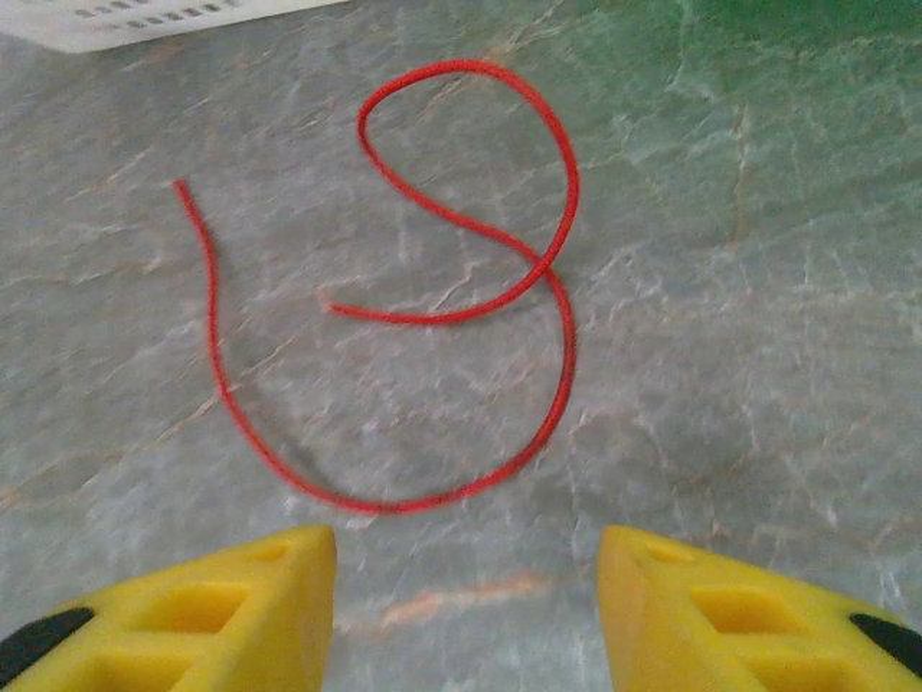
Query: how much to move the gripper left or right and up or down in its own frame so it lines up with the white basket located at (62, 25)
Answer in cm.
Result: 16.8 centimetres left, then 8.9 centimetres up
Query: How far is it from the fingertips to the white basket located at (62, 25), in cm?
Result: about 27.4 centimetres
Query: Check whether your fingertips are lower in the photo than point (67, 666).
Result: no
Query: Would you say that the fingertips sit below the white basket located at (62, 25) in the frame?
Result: yes
